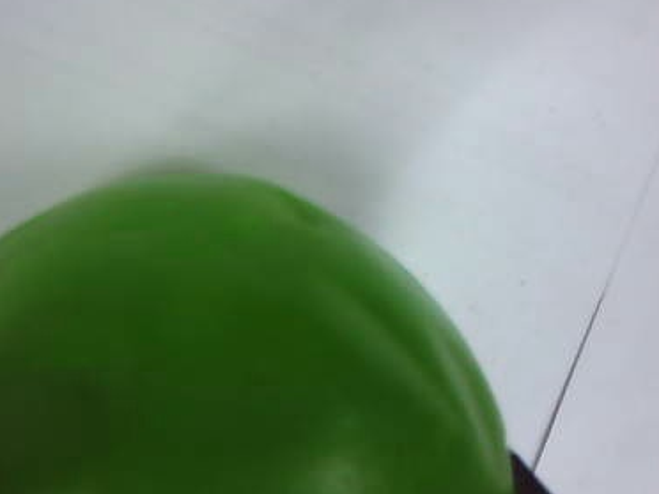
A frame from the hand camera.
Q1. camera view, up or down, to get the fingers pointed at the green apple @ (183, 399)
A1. Up.

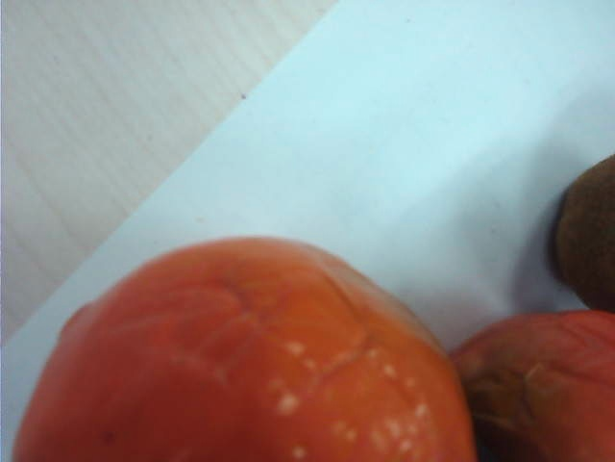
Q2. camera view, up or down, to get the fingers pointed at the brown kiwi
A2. Up.

